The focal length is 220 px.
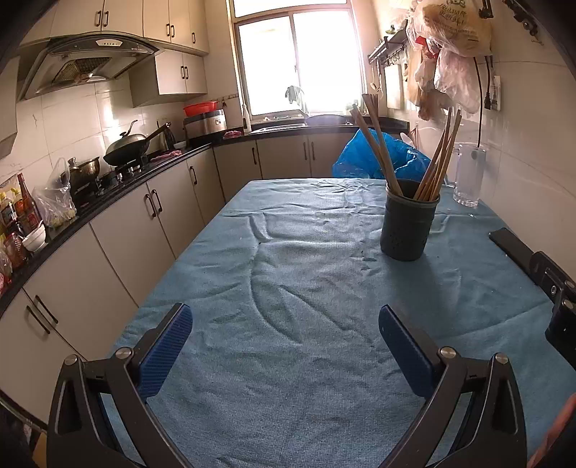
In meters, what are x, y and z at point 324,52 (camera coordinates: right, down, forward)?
(0.353, -1.730, 1.457)

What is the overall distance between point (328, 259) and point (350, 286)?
63 millimetres

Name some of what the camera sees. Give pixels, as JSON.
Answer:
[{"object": "range hood", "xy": [104, 43]}]

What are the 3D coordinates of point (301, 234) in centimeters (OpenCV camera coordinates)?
(2.6, -1.2, 38.7)

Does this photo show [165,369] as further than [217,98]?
No

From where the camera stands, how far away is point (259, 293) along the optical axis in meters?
0.277

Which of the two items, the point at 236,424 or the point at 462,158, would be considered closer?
the point at 236,424

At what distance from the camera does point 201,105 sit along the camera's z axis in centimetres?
158.4

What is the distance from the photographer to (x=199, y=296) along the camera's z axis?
0.914 feet

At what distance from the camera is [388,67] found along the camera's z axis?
1.181 metres

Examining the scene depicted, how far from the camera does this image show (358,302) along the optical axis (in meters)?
0.248

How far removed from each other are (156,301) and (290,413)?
0.771 ft

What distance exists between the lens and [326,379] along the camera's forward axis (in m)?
0.173

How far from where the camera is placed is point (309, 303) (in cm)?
25.6

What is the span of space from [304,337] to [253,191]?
1.479ft

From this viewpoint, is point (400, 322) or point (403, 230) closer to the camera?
point (400, 322)

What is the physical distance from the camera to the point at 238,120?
6.139ft

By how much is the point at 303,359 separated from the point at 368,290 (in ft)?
0.400
